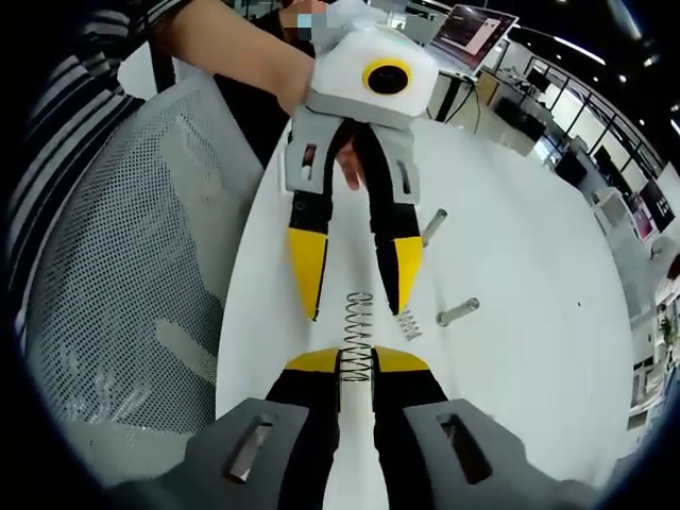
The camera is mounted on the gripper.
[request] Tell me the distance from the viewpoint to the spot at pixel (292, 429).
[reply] Roughly 0.045 metres from the viewpoint.
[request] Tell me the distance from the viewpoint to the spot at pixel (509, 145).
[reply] Roughly 2.508 metres from the viewpoint.
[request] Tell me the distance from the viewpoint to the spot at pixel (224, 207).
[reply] Roughly 0.239 metres from the viewpoint.
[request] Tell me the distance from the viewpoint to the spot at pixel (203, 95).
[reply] Roughly 0.166 metres from the viewpoint.
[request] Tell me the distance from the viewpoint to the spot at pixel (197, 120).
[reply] Roughly 0.173 metres from the viewpoint.
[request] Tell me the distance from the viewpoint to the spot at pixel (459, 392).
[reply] Roughly 0.178 metres from the viewpoint.
